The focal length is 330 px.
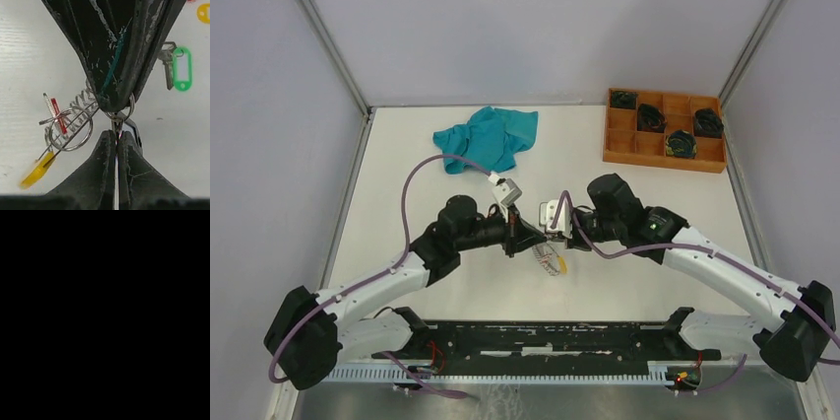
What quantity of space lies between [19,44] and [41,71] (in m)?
0.034

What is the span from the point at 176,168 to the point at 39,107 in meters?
0.157

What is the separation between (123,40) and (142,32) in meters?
0.011

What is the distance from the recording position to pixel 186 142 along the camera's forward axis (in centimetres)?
34.8

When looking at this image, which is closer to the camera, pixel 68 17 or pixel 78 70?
pixel 68 17

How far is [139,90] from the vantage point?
137 millimetres

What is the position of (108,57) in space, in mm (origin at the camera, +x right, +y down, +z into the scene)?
(1, -19, 128)

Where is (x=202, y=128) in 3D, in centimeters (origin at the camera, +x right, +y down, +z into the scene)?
(10.7, 2.6, 35.2)

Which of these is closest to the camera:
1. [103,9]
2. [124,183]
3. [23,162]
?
[124,183]

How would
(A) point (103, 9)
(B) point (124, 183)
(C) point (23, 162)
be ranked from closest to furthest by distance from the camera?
(B) point (124, 183) < (A) point (103, 9) < (C) point (23, 162)

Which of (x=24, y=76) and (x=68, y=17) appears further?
(x=24, y=76)

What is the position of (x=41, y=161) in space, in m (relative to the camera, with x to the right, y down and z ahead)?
(-0.061, 0.055, 0.320)

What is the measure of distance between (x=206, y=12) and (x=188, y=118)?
0.397ft

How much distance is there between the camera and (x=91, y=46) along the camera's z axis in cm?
13.1

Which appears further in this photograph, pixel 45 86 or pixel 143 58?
pixel 45 86

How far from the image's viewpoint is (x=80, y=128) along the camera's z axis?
328 mm

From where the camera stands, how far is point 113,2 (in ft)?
0.375

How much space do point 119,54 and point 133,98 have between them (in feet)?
0.080

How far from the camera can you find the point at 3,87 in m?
0.317

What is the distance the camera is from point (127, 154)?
0.111 metres

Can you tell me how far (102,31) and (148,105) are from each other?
0.226 meters

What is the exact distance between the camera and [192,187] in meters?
0.348

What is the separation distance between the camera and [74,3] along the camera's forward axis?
4.98 inches
